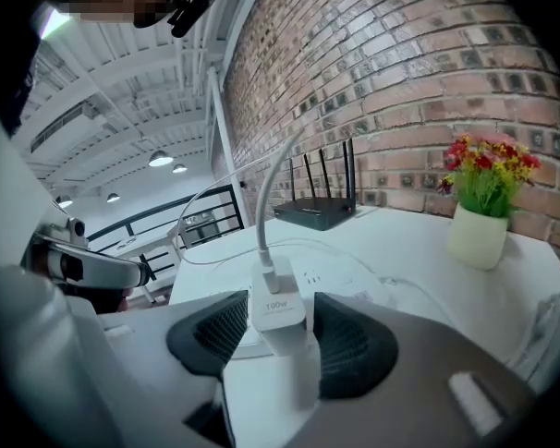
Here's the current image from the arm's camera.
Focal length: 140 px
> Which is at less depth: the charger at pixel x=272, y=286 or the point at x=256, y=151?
The charger at pixel x=272, y=286, I think.
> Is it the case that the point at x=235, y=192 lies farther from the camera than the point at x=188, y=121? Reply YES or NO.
NO.
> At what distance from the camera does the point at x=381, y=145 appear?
Depth: 32.2 centimeters.
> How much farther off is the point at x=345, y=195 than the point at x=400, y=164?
Depth difference is 21.1 centimeters.
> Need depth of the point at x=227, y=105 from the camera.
Roughly 132.6 centimeters from the viewpoint.
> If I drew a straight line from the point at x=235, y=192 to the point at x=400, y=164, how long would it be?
147.8 centimeters or so.
